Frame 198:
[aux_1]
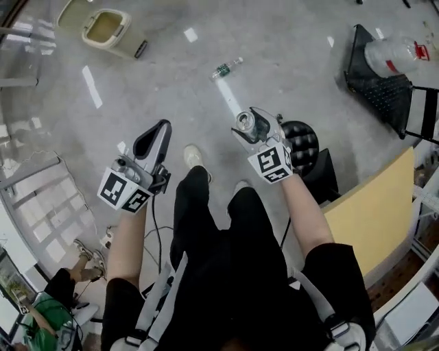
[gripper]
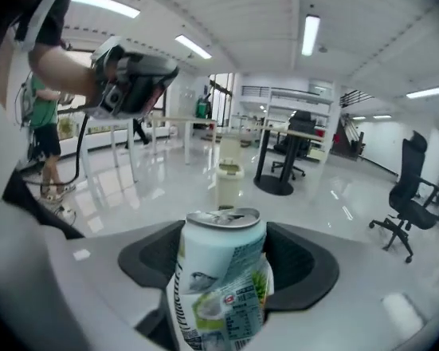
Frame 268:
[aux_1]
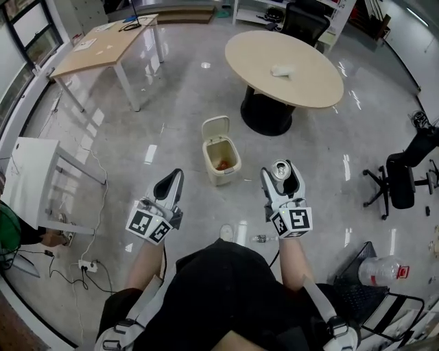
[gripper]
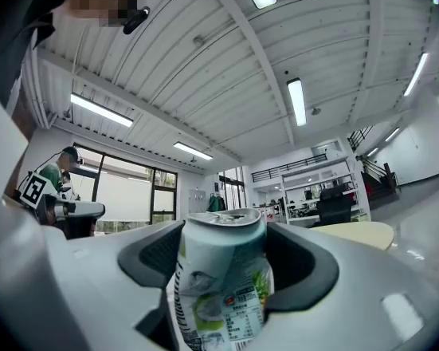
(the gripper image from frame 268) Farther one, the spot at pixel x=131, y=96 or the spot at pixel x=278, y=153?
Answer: The spot at pixel x=278, y=153.
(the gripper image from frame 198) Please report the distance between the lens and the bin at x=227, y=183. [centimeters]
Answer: 89 cm.
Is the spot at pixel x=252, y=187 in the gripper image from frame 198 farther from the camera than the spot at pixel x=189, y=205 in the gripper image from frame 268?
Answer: No.
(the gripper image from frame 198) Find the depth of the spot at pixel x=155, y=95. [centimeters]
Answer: 18 cm.
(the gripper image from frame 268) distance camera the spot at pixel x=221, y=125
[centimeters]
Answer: 259 cm.
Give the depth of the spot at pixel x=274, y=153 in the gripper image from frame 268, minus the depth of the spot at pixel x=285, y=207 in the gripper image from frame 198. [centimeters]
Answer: 256 cm.
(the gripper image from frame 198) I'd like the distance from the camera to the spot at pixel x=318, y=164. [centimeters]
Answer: 275 cm.
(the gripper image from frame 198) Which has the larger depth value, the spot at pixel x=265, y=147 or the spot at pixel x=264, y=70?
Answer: The spot at pixel x=264, y=70.
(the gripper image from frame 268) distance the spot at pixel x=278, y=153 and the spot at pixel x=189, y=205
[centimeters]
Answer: 343 cm.
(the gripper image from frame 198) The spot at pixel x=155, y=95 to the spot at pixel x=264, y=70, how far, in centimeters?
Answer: 467 cm.
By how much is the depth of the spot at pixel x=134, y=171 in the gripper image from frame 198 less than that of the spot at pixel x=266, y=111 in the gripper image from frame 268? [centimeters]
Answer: 86 cm.
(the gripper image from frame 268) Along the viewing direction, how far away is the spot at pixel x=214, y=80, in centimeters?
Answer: 151 cm.
